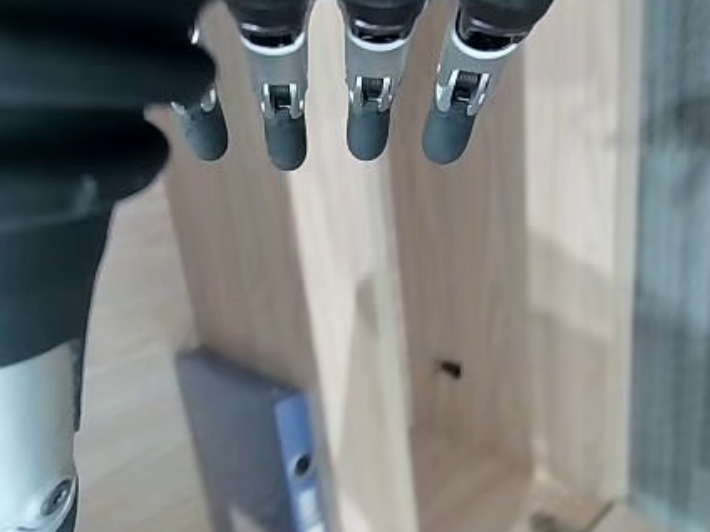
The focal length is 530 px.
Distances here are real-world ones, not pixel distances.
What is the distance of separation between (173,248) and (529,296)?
1.537 ft

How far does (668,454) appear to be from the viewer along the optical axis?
2.436ft

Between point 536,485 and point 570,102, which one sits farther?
point 536,485

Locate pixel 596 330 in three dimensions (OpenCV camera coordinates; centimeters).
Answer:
(29.0, 8.0, 70.5)

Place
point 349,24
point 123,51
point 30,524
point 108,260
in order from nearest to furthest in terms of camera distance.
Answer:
point 123,51 < point 30,524 < point 349,24 < point 108,260

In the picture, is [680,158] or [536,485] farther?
[536,485]

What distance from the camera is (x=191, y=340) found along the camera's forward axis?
2.028ft

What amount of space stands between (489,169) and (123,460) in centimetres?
58.8

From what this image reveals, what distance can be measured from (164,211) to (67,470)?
1.737 ft

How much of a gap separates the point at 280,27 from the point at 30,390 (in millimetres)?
105

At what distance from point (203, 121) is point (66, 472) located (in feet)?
0.388

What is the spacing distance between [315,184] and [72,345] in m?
0.358

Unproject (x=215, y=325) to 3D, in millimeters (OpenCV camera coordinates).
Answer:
(-161, 68, 587)

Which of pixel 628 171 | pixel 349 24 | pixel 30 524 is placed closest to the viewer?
pixel 30 524

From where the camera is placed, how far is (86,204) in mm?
57

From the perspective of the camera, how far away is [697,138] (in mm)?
643

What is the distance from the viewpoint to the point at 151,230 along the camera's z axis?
567 mm

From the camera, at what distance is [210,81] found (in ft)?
0.229

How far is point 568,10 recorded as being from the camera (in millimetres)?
633

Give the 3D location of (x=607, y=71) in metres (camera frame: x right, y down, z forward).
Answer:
(0.265, -0.209, 0.626)

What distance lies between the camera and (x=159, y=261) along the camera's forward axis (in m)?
0.581

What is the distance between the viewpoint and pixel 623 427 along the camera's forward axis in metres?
0.741
